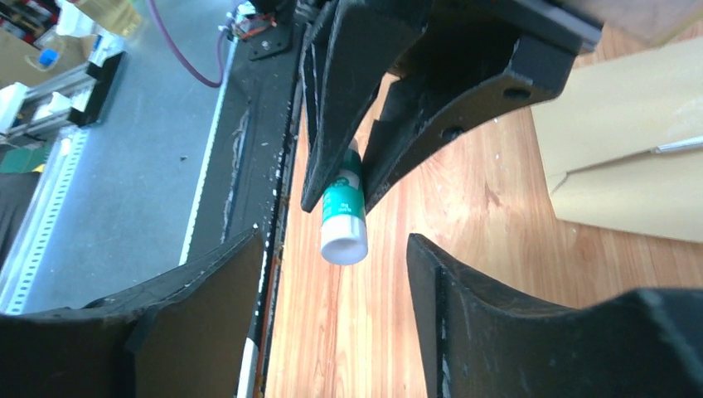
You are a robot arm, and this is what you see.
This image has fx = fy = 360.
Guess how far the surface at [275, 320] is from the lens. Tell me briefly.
Around 341 mm.
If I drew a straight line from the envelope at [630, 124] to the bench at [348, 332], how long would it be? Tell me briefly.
About 272 mm, straight-line.
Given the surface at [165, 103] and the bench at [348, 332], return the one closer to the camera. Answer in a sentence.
The bench at [348, 332] is closer to the camera.
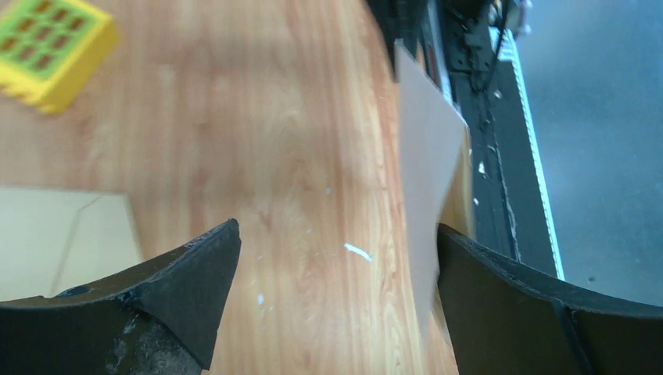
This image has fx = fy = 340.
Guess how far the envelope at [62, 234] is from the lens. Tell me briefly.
Around 284 mm.
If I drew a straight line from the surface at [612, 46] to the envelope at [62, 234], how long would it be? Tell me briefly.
About 758 mm, straight-line.
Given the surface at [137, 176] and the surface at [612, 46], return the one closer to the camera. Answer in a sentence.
The surface at [137, 176] is closer to the camera.
